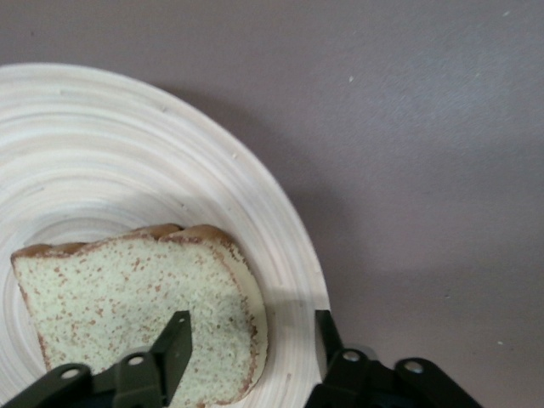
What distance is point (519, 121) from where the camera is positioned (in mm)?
185

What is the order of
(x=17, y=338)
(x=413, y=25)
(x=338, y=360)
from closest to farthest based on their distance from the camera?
(x=338, y=360)
(x=413, y=25)
(x=17, y=338)

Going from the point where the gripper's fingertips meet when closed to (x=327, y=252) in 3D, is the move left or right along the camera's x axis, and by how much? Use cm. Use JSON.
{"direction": "right", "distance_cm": 4.4}

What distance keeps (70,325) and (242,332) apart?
0.104 meters

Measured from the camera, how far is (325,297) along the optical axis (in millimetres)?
167

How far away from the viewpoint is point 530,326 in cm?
19.8

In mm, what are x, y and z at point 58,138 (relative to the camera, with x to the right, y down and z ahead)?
(-123, -38, 185)

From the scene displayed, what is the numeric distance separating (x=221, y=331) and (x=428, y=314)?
0.128 metres

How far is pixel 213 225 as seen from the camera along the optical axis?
0.611 feet

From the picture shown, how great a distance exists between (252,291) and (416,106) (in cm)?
14.1

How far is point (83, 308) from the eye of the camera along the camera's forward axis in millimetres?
190

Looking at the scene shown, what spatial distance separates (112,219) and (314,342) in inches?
5.50

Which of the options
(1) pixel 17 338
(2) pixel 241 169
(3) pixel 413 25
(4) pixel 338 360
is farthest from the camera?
(1) pixel 17 338

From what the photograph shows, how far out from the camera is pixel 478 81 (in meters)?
0.185

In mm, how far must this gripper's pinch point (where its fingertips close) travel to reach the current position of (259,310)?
18

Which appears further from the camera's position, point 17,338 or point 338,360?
point 17,338

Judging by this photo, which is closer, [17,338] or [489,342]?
[489,342]

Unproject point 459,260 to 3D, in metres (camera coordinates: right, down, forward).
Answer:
(0.112, 0.033, 0.198)

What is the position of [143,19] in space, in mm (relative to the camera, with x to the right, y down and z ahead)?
(-81, -115, 202)

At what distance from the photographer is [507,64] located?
182 millimetres

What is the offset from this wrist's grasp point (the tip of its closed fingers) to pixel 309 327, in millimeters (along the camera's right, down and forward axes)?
(30, 5, 11)

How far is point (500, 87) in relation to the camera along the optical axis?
7.24 inches

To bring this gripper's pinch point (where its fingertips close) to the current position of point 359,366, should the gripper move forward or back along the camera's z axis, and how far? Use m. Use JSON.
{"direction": "back", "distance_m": 0.056}

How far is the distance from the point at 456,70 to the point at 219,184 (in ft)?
0.487

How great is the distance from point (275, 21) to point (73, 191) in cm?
15.9

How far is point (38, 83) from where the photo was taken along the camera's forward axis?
17.1cm

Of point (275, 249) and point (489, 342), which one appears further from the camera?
point (489, 342)
